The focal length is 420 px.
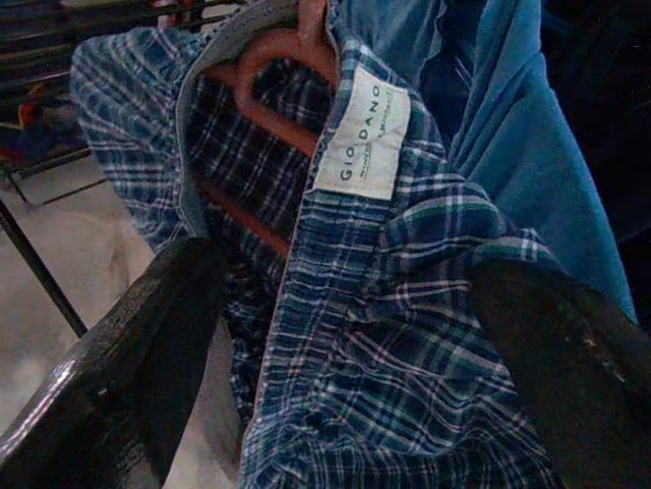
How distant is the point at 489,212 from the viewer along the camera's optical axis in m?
0.108

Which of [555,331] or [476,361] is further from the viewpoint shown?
[476,361]

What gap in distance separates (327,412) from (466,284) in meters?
0.073

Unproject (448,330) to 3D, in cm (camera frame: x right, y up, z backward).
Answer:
(3.4, -2.5, -11.8)

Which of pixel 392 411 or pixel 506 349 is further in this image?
pixel 392 411

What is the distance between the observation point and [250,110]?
0.462 feet

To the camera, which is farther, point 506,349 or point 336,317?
point 336,317

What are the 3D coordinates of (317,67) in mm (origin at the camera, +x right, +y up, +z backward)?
(-3, 51, -120)

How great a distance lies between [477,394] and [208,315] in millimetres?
84

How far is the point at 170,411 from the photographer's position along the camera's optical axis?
0.229 ft

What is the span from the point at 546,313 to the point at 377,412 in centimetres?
8.4

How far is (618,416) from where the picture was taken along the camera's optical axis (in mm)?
61

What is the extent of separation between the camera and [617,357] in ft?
0.207

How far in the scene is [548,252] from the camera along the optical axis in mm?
101

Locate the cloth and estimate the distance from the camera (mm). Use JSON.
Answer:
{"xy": [345, 274], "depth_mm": 122}

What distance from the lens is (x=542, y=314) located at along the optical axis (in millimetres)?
79

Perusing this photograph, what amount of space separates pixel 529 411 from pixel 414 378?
0.174 feet

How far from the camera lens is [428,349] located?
12.2 centimetres

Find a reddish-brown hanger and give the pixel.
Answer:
(265, 111)
